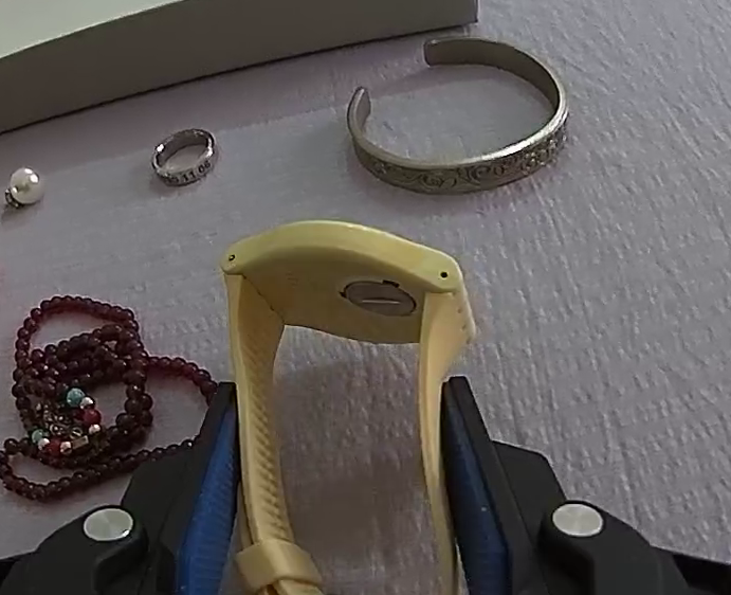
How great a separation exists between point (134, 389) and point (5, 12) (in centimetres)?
31.4

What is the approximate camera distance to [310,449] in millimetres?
135

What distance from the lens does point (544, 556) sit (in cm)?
7.3

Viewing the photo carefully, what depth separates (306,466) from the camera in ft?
0.435

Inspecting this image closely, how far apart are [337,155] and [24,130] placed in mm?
139

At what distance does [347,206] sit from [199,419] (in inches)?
2.74

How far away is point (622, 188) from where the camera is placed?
16.3 centimetres

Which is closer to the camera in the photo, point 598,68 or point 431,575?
point 431,575

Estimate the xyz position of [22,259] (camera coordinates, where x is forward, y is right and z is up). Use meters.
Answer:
(0.186, -0.108, 0.010)

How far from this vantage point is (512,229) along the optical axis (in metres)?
0.161

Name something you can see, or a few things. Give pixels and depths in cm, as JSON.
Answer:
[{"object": "pale yellow rubber-strapped wristwatch", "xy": [351, 395], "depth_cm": 14.1}]

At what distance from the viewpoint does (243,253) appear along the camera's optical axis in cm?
11.8

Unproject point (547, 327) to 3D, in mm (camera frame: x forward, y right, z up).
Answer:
(142, 41, -7)

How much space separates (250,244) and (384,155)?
2.71 inches

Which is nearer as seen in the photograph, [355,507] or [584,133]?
[355,507]

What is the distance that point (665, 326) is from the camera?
13.7 cm

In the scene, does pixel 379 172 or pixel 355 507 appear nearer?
pixel 355 507

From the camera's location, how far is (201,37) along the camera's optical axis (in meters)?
0.212
